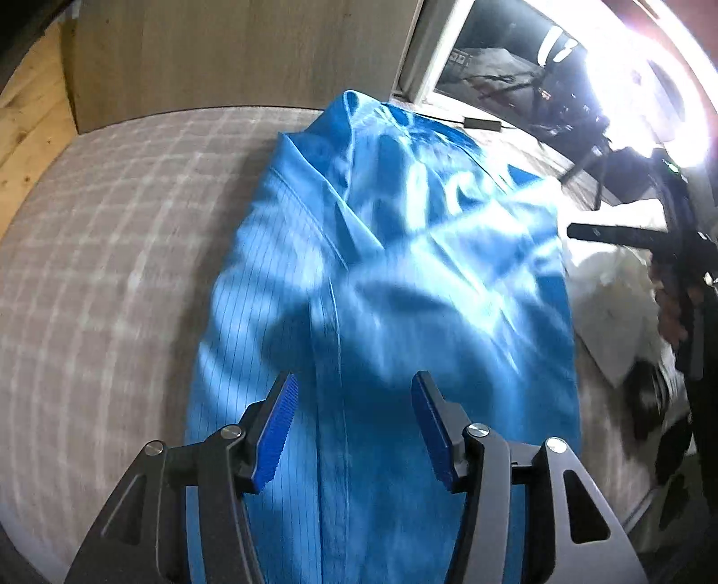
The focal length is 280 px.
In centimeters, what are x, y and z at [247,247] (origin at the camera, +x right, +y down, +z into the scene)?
(-6.4, -3.2, 15.3)

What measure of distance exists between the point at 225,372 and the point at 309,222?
0.341 feet

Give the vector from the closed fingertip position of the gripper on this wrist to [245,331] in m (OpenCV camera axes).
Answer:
(-0.057, -0.020, 0.004)

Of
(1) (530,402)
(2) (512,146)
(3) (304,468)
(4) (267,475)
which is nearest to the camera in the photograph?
(4) (267,475)

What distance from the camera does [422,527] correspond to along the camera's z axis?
0.108 m

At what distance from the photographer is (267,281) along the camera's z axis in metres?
0.147

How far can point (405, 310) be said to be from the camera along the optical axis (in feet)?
0.498

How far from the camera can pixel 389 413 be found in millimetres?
131

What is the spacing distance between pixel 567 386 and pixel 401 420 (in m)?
0.151

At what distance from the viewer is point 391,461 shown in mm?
123

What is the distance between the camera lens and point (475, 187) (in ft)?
0.825

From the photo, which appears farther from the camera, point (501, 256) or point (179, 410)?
point (501, 256)

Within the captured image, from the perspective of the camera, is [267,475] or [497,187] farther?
[497,187]

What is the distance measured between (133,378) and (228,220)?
137mm

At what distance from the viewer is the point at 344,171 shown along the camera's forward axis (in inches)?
8.19

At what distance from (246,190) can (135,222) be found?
0.107 metres

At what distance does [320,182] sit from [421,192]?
8.4 centimetres

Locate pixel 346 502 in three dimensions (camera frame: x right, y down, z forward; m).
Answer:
(-0.004, 0.100, 0.112)

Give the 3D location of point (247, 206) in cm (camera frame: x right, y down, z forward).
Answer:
(-8.9, -7.9, 20.5)

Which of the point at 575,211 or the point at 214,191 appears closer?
the point at 214,191

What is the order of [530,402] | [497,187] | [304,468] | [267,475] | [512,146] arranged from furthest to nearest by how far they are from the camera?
[512,146] > [497,187] > [530,402] > [304,468] > [267,475]

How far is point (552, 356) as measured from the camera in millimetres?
176

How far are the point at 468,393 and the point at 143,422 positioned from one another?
0.196 meters

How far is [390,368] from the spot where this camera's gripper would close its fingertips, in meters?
0.020

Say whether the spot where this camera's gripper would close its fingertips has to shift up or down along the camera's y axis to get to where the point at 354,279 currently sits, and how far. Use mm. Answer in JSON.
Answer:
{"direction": "up", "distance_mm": 48}

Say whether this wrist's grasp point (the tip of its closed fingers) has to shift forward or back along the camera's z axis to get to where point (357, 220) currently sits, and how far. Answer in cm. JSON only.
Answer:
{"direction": "forward", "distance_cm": 4.6}

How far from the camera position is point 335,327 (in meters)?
0.144
